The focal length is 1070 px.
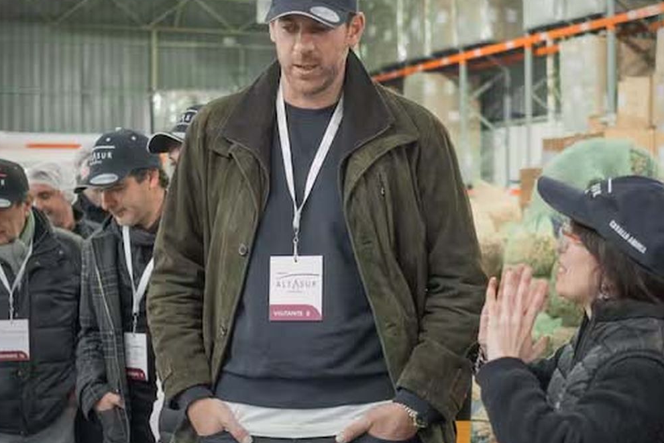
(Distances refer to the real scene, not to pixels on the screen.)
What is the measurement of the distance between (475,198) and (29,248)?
14.3 ft

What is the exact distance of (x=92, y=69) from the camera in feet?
62.3

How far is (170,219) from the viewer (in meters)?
2.32

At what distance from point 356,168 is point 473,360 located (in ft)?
1.68

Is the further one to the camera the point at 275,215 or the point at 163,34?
the point at 163,34

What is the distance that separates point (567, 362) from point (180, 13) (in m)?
17.5

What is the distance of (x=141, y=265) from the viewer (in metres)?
3.27

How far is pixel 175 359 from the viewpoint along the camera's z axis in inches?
87.1

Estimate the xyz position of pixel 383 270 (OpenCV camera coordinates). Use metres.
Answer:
(0.10, 0.10, 2.15)

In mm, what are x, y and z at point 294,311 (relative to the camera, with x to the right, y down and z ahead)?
(-74, 177, 2123)

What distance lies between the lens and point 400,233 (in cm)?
221

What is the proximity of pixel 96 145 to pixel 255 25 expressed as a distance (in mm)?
16120

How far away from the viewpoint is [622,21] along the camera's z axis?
854cm

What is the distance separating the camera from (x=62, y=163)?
9806 millimetres

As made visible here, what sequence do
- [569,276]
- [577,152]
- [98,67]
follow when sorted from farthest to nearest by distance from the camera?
[98,67] → [577,152] → [569,276]

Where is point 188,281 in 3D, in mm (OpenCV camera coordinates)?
(-307, 129, 2298)

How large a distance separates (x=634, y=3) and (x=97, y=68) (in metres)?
12.2

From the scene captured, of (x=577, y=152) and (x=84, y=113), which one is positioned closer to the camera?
(x=577, y=152)

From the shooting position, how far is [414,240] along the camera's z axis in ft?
7.24

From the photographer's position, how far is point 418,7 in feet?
37.8

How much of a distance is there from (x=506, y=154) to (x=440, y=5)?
68.1 inches

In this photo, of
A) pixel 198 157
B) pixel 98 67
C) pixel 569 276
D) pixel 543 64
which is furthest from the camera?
pixel 98 67

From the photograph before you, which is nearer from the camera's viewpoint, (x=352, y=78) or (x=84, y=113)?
(x=352, y=78)
